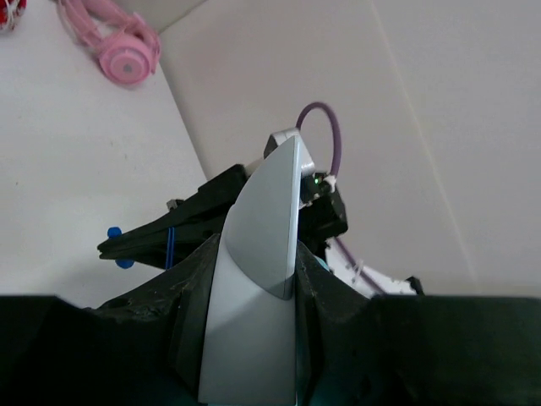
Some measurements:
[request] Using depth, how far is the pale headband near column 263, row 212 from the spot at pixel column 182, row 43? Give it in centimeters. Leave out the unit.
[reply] 92.6
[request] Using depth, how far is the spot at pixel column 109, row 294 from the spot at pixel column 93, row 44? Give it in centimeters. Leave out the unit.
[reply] 48.3
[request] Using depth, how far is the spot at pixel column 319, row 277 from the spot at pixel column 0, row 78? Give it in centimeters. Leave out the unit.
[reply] 61.4
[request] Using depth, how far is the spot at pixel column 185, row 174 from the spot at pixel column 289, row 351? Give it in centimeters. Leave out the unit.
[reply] 77.8
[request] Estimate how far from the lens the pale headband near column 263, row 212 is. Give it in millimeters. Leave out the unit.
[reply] 126
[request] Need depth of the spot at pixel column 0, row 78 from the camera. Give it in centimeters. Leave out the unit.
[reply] 49.3
